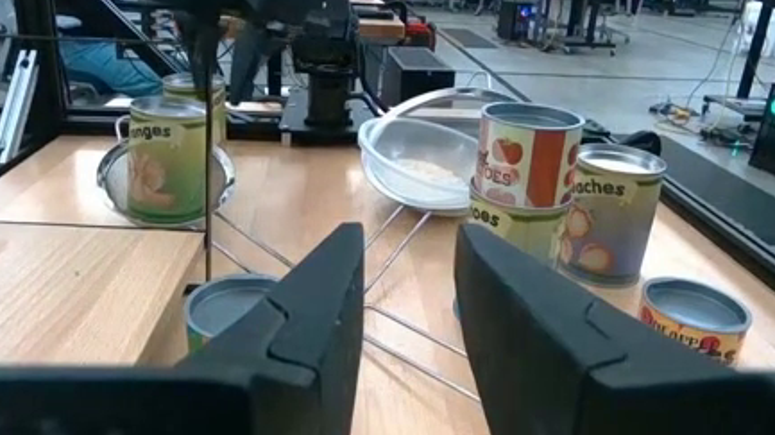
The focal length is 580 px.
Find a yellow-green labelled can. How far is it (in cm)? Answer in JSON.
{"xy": [167, 120], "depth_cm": 45.4}
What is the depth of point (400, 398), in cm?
33.6
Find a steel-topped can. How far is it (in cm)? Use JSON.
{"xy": [528, 133], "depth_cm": 34.7}
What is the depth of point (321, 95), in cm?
76.5
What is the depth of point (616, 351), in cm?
6.2
